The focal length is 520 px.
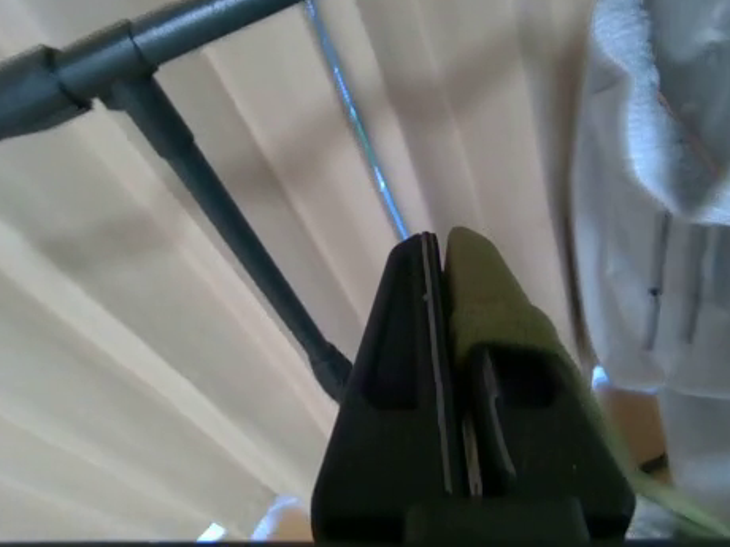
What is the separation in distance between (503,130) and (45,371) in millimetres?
692

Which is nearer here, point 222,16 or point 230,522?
point 222,16

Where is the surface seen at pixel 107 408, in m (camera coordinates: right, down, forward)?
(-0.400, 0.211, 0.828)

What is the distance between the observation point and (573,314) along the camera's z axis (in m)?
0.851

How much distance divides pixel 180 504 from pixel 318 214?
2.547 feet

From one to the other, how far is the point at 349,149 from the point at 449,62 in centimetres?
14.2

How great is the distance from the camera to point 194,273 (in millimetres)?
701

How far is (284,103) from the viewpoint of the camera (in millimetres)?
533

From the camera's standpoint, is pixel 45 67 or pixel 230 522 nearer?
pixel 45 67

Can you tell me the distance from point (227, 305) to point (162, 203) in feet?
0.640

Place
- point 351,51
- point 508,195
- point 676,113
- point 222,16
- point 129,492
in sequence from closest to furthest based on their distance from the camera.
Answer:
point 222,16 < point 676,113 < point 351,51 < point 508,195 < point 129,492

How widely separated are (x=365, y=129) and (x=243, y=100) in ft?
0.425

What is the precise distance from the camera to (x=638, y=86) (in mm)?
359

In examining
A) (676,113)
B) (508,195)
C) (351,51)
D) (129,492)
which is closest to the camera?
(676,113)

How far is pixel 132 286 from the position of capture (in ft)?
2.192

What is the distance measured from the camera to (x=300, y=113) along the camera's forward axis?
0.542m

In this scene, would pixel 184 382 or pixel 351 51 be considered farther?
pixel 184 382

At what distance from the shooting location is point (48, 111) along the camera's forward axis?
0.812 ft

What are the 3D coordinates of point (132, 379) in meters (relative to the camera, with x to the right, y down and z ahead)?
(-0.351, 0.162, 0.806)

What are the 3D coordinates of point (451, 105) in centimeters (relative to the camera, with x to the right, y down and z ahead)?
(9.9, -19.1, 57.7)

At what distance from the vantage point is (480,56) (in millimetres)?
535

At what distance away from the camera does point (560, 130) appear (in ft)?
2.009

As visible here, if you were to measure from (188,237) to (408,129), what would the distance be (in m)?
0.306
